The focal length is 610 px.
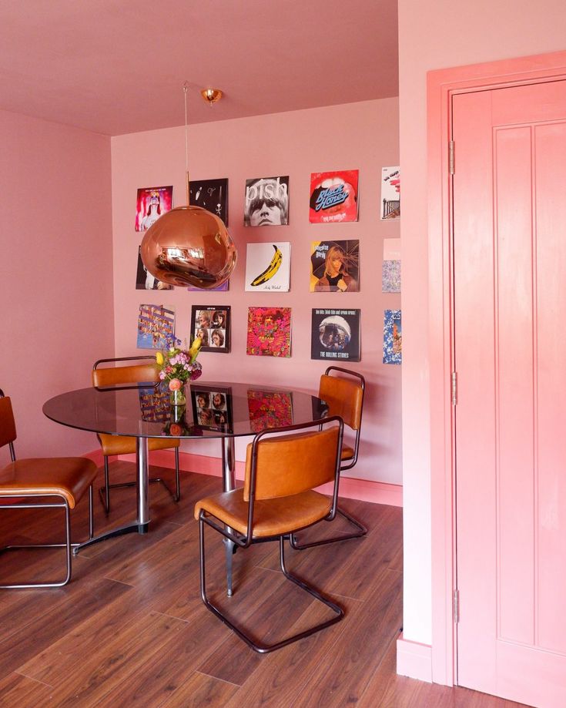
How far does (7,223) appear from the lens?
3.99 meters

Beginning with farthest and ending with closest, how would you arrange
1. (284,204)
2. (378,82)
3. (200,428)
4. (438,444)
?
(284,204) → (378,82) → (200,428) → (438,444)

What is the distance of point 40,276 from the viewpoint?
167 inches

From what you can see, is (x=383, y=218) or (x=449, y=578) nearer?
(x=449, y=578)

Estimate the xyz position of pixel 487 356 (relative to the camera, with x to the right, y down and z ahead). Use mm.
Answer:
(699, 8, 2080)

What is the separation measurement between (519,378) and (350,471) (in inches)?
86.7

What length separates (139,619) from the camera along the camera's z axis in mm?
2629

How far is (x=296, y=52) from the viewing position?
9.72 feet

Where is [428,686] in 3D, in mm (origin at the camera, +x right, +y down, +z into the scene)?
(524, 1196, 2195)

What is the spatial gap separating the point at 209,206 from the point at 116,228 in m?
0.91

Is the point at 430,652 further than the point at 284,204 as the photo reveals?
No

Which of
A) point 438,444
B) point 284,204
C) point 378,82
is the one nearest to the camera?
point 438,444

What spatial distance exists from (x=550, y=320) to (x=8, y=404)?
2.76 meters

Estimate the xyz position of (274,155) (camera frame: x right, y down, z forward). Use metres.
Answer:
(-0.06, -1.36, 4.16)

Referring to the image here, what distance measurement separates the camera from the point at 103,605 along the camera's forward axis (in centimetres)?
274

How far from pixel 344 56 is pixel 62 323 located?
8.86 ft

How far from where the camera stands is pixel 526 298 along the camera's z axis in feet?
6.61

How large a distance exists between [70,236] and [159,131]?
3.37 feet

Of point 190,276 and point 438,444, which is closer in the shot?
point 438,444

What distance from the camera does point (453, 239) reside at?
2.09 metres

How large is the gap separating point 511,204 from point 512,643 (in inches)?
59.1

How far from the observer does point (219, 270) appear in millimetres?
3107

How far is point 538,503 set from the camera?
205cm
